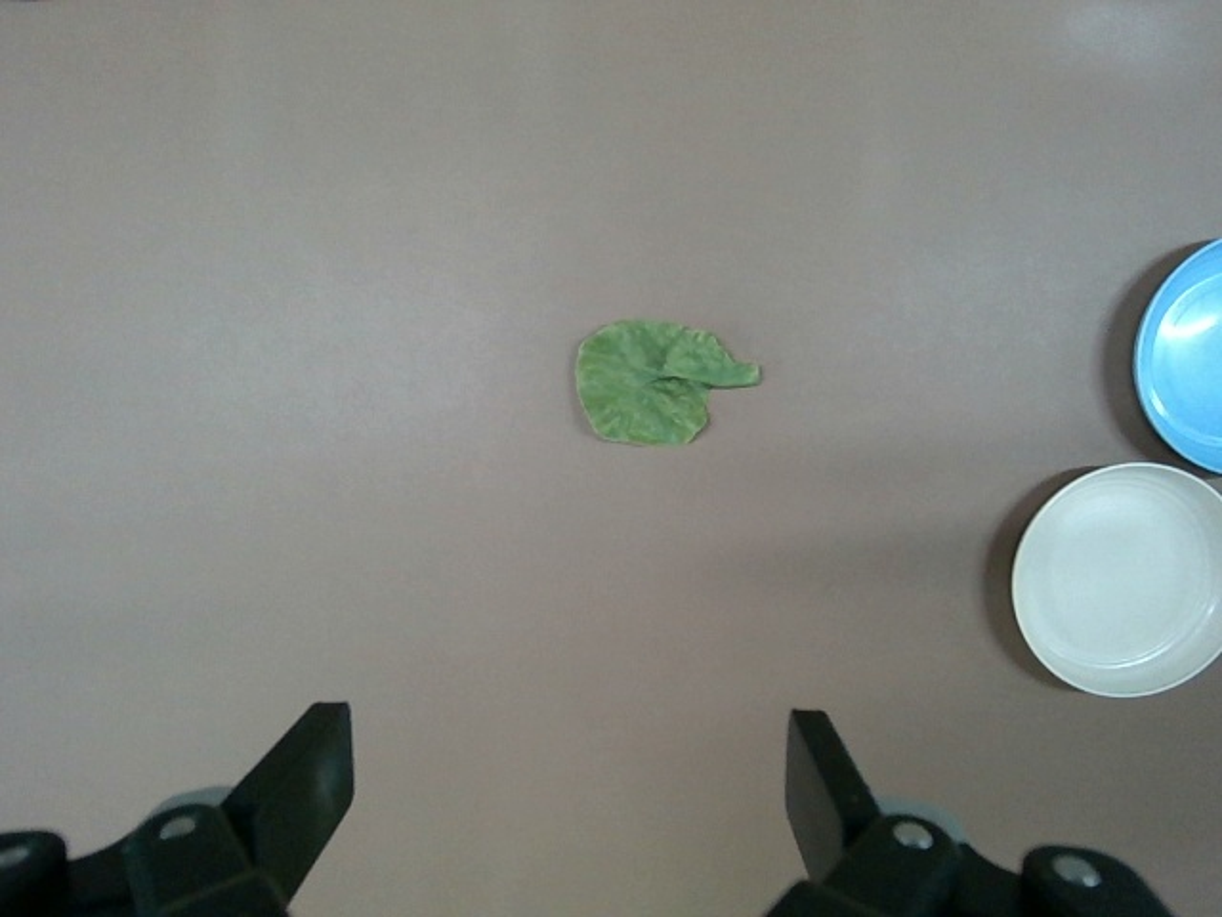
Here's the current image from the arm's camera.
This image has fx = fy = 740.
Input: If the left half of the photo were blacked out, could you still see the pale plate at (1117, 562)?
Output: yes
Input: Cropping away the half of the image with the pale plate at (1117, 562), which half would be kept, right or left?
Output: left
